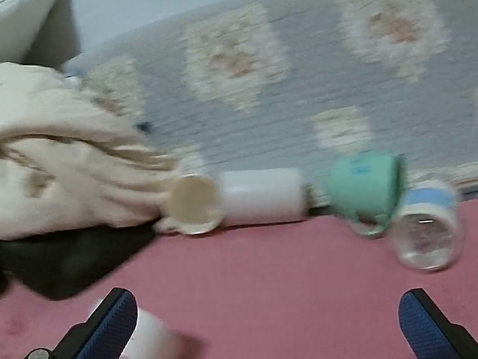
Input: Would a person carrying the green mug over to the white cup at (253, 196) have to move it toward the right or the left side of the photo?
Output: Left
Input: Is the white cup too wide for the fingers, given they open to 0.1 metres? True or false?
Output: False
